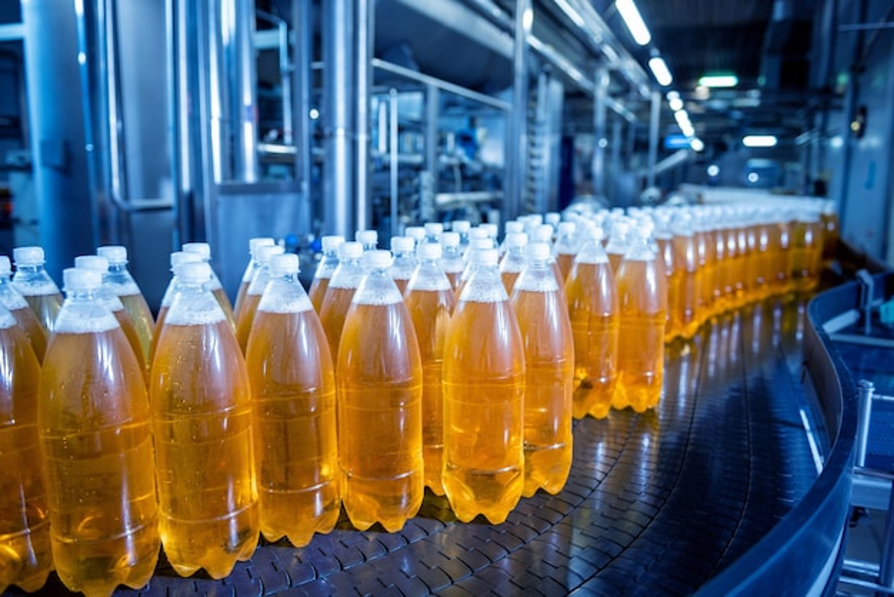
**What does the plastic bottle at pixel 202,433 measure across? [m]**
I'd put it at 0.09 m.

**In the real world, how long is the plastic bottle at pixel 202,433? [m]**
Around 0.31 m long.

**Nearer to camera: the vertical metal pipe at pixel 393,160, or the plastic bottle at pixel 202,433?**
That would be the plastic bottle.

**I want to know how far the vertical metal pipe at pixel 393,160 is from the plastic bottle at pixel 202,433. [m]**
The distance is about 1.75 m.

